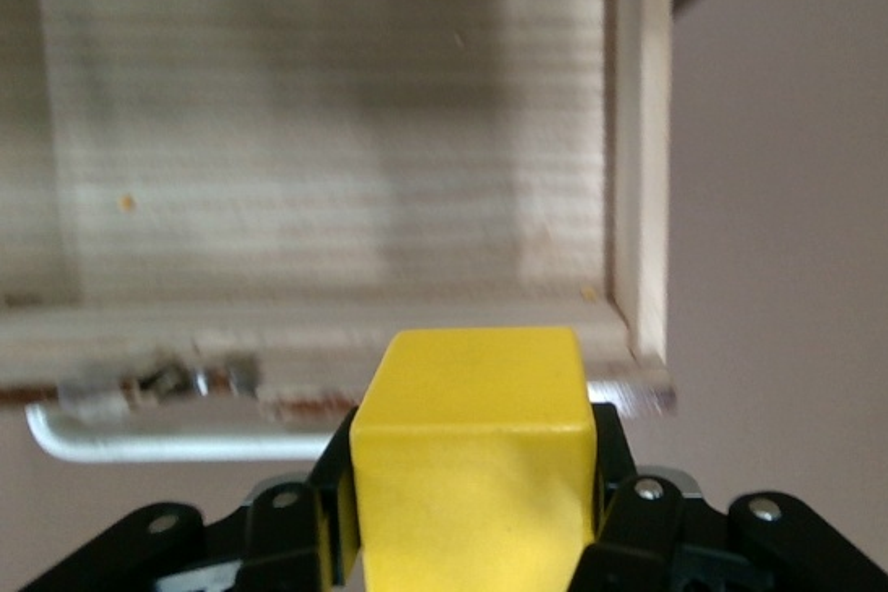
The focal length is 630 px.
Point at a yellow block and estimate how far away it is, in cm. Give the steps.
Pixel: (474, 425)
Endpoints: (354, 459), (594, 459)
Size in the image = 594 − 354 = 240 px
Actual size ≈ 4.8 cm
Distance from the camera = focal length × actual size ÷ size in the image = 630 × 4.8 ÷ 240 = 12.6 cm
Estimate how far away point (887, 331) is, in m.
0.399
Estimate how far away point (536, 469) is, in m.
0.125
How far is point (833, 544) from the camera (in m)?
0.097
